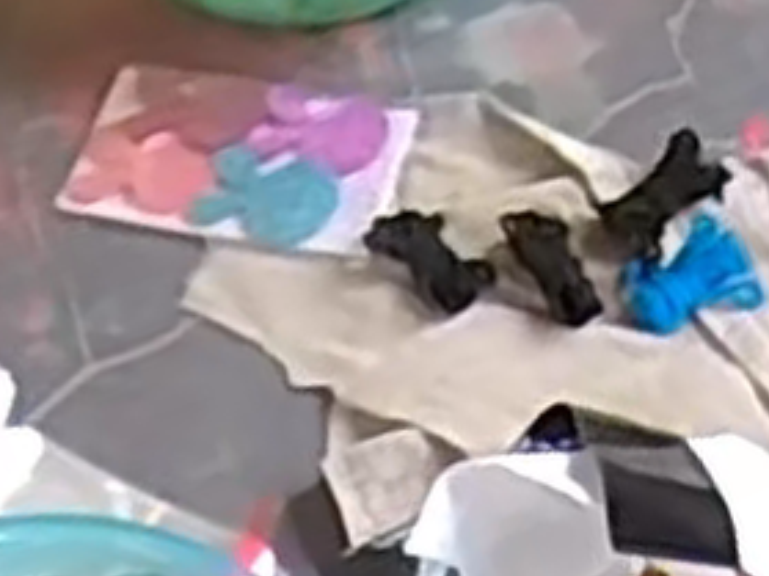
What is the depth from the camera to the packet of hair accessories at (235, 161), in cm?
88.2
